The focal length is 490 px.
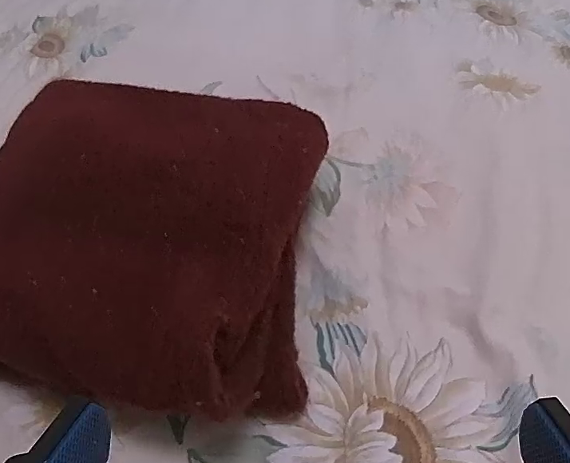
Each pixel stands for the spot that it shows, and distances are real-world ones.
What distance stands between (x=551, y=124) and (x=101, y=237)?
367 mm

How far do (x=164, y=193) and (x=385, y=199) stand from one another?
15.4 centimetres

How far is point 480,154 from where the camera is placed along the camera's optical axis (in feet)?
1.187

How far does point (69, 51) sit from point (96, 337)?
1.400 ft

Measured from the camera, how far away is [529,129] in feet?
1.232

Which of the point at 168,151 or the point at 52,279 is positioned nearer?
the point at 52,279

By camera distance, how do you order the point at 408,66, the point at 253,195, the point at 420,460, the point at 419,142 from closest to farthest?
the point at 420,460 < the point at 253,195 < the point at 419,142 < the point at 408,66

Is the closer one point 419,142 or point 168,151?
point 168,151

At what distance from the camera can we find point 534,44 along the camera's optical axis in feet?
1.512

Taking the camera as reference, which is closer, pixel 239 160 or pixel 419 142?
pixel 239 160

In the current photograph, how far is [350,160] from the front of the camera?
1.218 feet

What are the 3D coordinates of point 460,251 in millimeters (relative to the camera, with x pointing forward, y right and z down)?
(312, 116, 12)

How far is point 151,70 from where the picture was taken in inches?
18.63

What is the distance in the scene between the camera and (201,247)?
263 millimetres

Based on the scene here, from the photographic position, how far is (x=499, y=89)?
41.0 cm

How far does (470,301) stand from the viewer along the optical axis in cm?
28.9

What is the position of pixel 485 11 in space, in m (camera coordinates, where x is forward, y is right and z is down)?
(0.508, 0.233, -0.265)

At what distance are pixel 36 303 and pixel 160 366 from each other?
0.284ft

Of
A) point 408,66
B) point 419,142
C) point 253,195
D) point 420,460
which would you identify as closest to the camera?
point 420,460

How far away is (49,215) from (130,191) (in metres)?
0.056

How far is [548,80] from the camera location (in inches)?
16.48

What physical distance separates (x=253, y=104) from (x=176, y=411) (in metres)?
0.211

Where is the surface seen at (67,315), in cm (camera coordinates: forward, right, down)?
(25.0, -12.0, 4.5)
